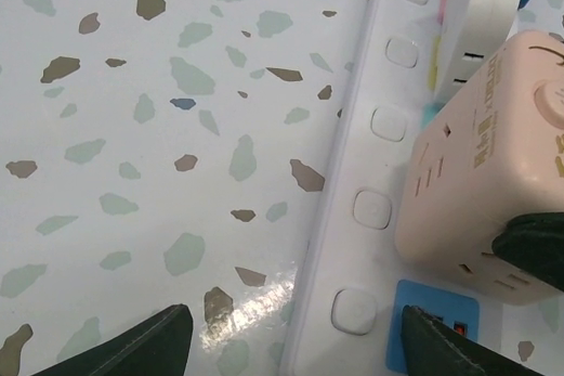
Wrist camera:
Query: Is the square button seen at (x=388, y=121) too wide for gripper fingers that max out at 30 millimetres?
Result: No
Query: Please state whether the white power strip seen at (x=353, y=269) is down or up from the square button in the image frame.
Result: Down
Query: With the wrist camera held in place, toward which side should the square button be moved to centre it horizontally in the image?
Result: Left
